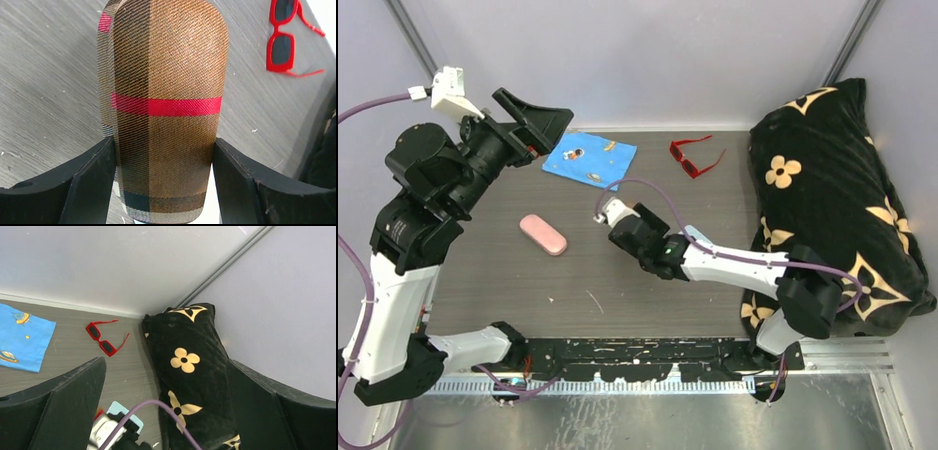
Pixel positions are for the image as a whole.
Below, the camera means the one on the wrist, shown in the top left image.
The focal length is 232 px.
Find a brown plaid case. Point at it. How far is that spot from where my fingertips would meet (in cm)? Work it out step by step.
Where the fingertips would meet: pixel (163, 142), depth ≈ 14.9 cm
Brown plaid case: pixel (164, 76), depth ≈ 11.2 cm
Ahead = object depth - fingertip depth = 11.2 - 14.9 = -3.7 cm
Right of the fingertips ≈ 0.1 cm
Down from the fingertips ≈ -3.6 cm
Total distance = √(ahead² + right² + down²) = √((-3.7)² + 0.1² + (-3.6)²) = 5.2 cm
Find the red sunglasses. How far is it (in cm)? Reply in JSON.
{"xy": [283, 35], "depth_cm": 38.2}
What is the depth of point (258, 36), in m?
0.392
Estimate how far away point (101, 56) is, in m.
0.124
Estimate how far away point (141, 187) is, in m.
0.140
